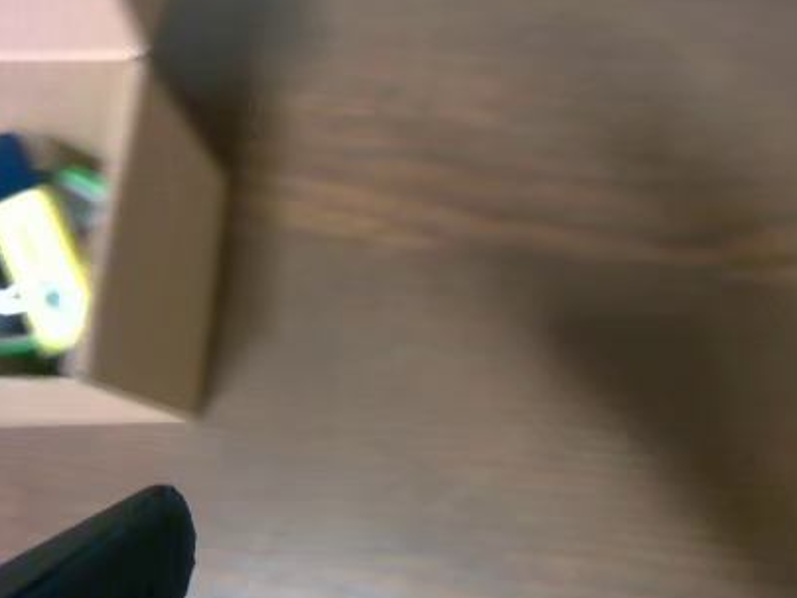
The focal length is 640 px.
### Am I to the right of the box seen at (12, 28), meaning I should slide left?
yep

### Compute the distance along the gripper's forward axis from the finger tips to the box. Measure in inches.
approximately 8.1 inches

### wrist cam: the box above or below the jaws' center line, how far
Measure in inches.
up: 2.6 inches

